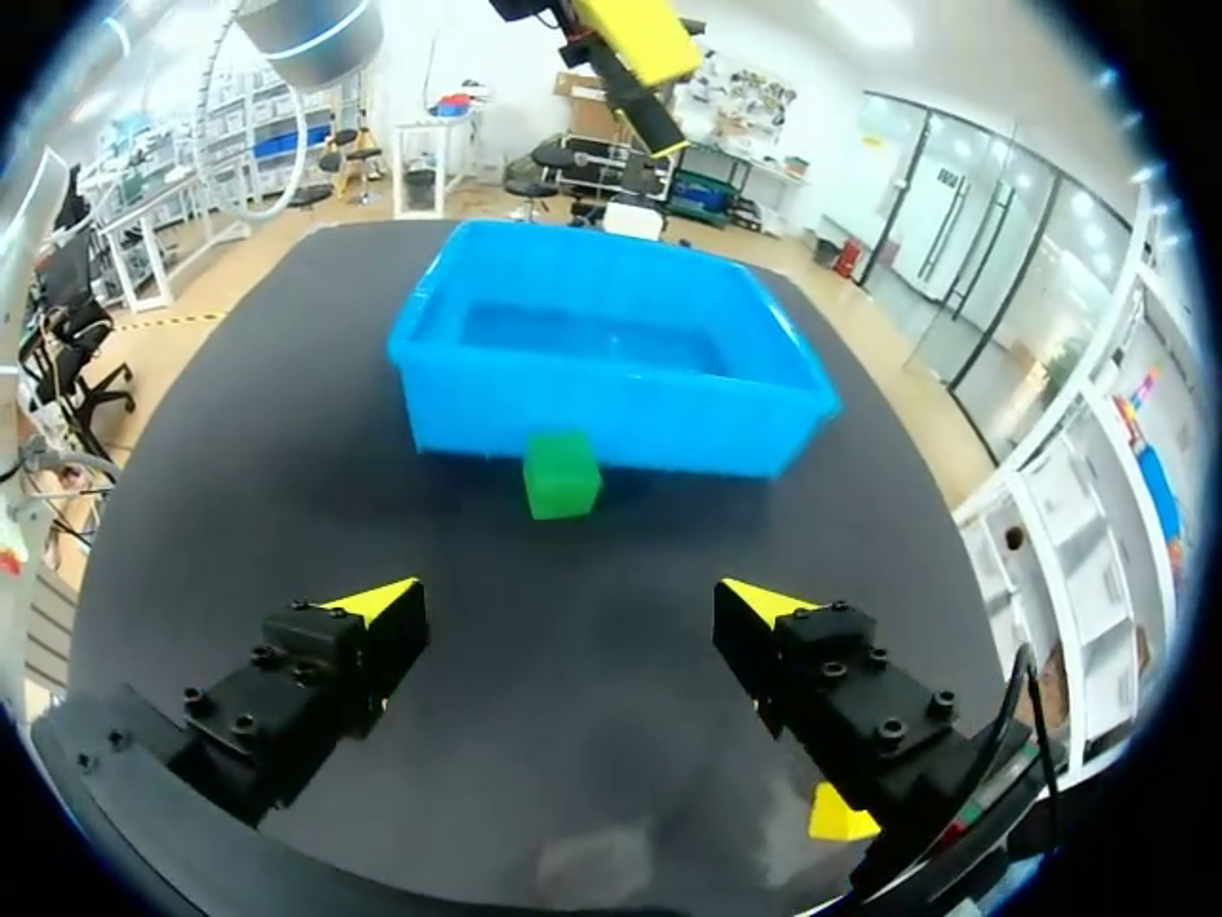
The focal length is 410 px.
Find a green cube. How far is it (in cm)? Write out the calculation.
Location: (558, 476)
Endpoints: (563, 432), (563, 518)
Size in pixels = 518 - 432 = 86 px
True size ~ 4.1 cm
Depth = focal length * true size / size in pixels = 410 * 4.1 / 86 = 19.5 cm
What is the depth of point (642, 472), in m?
0.22
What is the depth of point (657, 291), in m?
0.31
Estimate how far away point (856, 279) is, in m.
2.83
